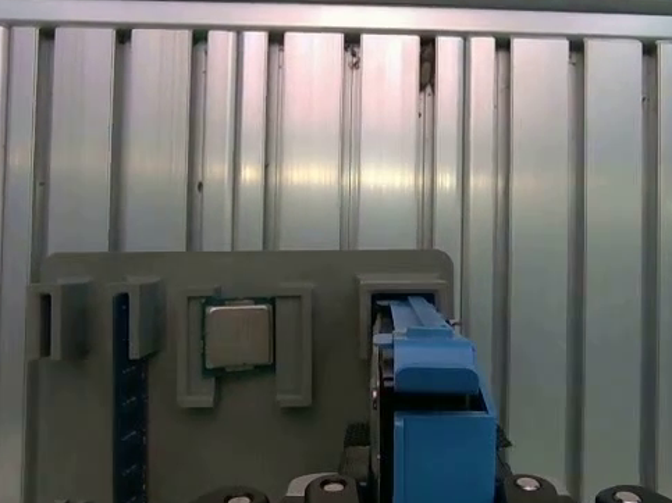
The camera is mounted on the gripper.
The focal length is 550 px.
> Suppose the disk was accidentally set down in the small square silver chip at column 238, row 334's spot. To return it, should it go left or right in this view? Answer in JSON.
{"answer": "right"}
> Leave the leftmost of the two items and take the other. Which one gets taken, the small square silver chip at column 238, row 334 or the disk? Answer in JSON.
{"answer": "the disk"}
